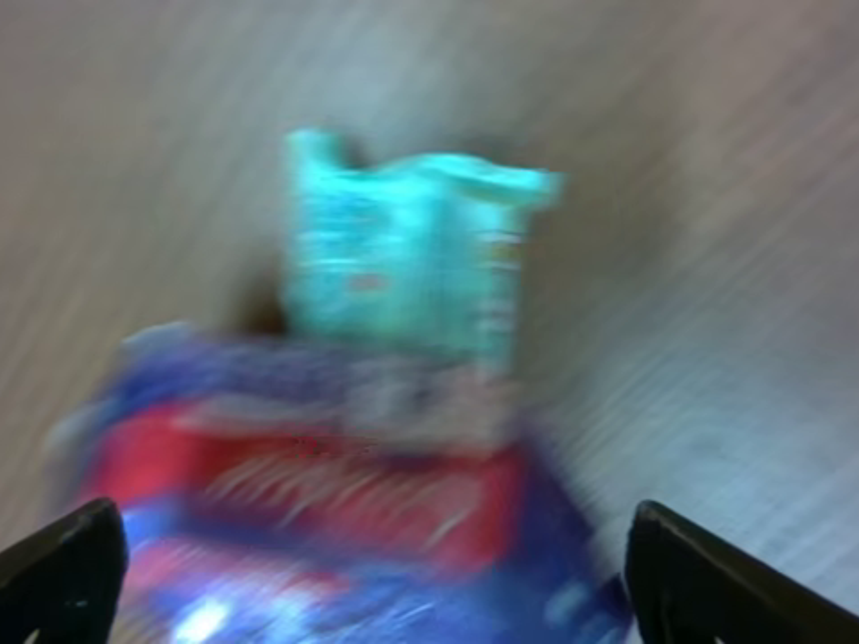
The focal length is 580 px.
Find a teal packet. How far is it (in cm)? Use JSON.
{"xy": [410, 229], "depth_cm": 18.1}
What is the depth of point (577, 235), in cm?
19.5
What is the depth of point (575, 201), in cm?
19.2
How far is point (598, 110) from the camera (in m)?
0.18
